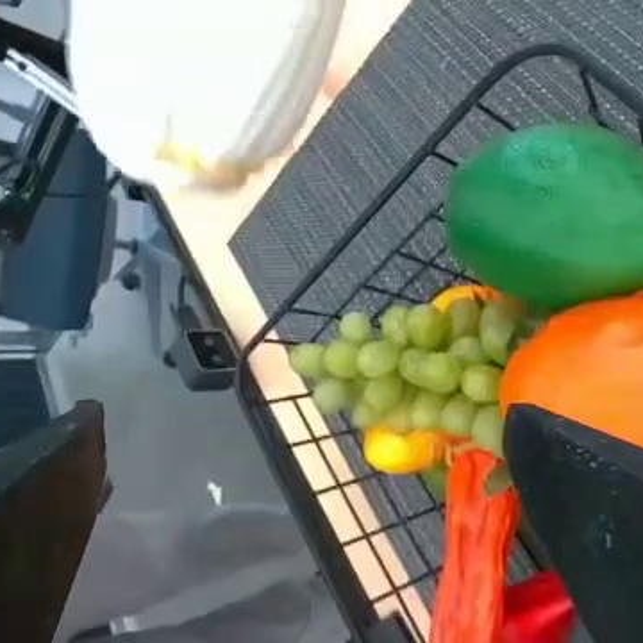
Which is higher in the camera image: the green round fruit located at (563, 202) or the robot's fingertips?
the green round fruit located at (563, 202)

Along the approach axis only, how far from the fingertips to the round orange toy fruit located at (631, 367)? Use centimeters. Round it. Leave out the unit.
7

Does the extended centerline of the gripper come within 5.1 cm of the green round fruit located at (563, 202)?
no

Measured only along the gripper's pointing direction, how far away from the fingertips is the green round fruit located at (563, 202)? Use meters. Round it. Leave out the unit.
0.10

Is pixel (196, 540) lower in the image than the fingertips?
yes

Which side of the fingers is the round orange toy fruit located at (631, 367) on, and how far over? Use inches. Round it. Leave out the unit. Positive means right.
4

